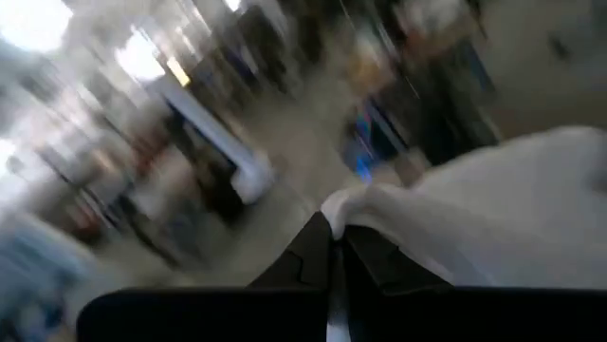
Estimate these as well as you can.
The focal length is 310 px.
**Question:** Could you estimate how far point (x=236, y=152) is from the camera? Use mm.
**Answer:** 2503

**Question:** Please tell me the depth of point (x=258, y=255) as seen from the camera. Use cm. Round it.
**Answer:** 303

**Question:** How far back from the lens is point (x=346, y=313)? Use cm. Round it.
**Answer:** 8

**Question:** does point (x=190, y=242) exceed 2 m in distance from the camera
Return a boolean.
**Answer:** true

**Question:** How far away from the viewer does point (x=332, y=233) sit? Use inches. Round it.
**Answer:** 3

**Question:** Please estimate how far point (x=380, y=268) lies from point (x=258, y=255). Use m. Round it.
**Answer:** 3.10

